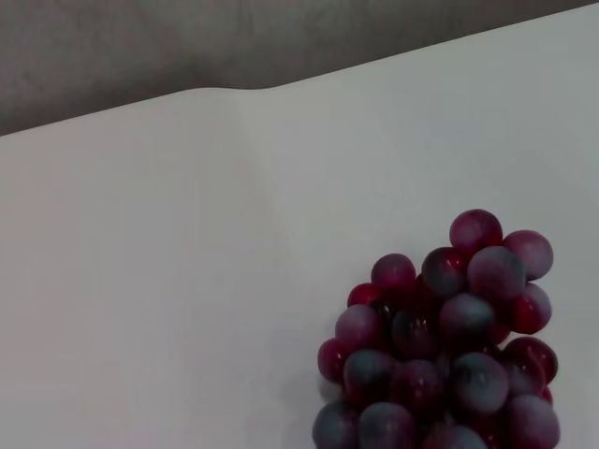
Identify whichever of the spot at pixel (x=462, y=156) and the spot at pixel (x=303, y=410) lies farther from the camera.

spot at pixel (x=462, y=156)

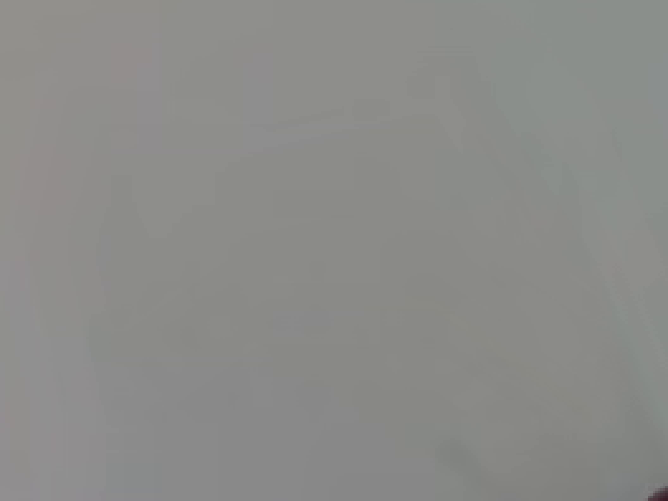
Identify whichever of the spot at pixel (x=552, y=74) and the spot at pixel (x=292, y=380) lies farther from the camera.

spot at pixel (x=552, y=74)

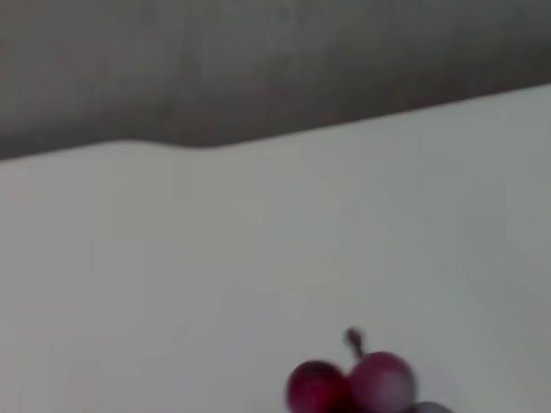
Identify whichever of the spot at pixel (x=74, y=341) and the spot at pixel (x=420, y=33) lies farther from the camera.

spot at pixel (x=420, y=33)

